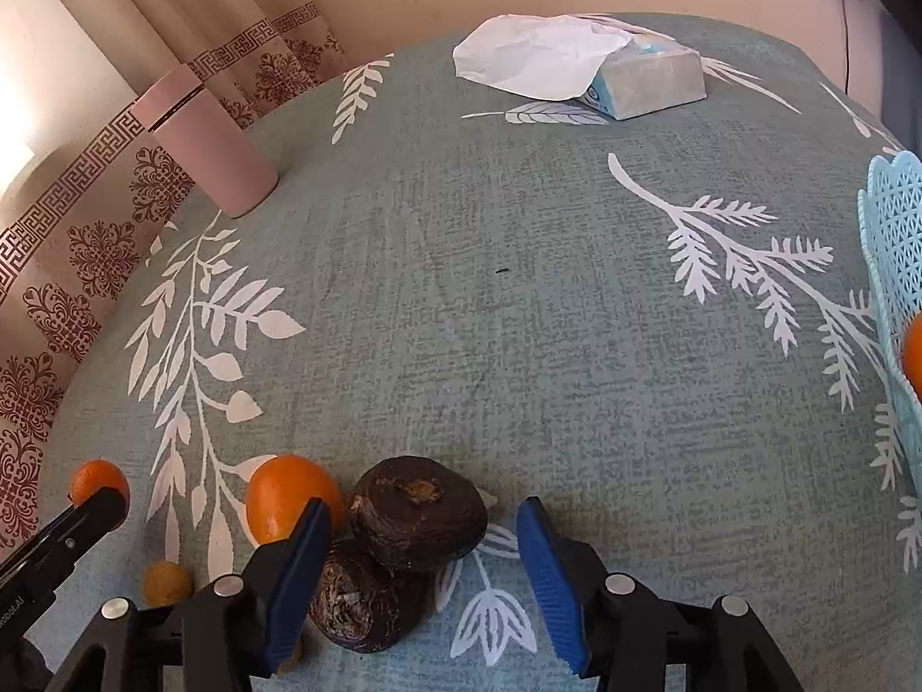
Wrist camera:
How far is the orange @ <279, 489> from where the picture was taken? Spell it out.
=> Thirteen centimetres.
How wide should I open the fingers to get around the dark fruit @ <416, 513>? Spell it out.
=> Four centimetres.
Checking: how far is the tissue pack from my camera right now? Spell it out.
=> Seventeen centimetres.
